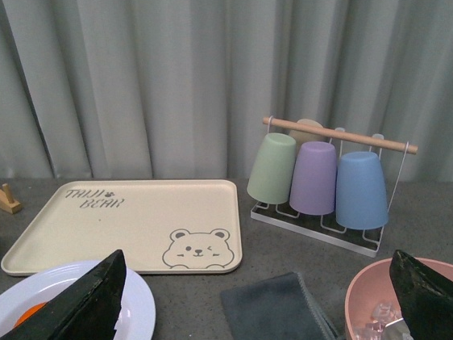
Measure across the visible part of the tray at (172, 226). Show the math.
Actual size ≈ 38.7 cm
Opposite edges: (26, 228), (238, 226)
Size in the image = √((238 − 26)² + (228 − 226)²) = 212 px
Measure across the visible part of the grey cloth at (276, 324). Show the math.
Actual size ≈ 12.1 cm
Opposite edges: (234, 337), (322, 312)
Size in the image = √((322 − 234)² + (337 − 312)²) = 91 px
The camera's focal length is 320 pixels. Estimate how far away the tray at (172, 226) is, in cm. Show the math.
Depth = focal length × actual size / size in the image = 320 × 38.7 / 212 = 58.4 cm
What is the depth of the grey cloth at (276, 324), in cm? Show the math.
Depth = focal length × actual size / size in the image = 320 × 12.1 / 91 = 42.5 cm
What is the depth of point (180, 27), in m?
0.58
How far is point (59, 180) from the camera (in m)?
0.75
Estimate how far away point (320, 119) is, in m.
0.69
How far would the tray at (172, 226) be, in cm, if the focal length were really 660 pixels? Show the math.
Depth = focal length × actual size / size in the image = 660 × 38.7 / 212 = 120.5 cm
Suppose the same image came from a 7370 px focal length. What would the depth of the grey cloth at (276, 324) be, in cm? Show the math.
Depth = focal length × actual size / size in the image = 7370 × 12.1 / 91 = 980.0 cm
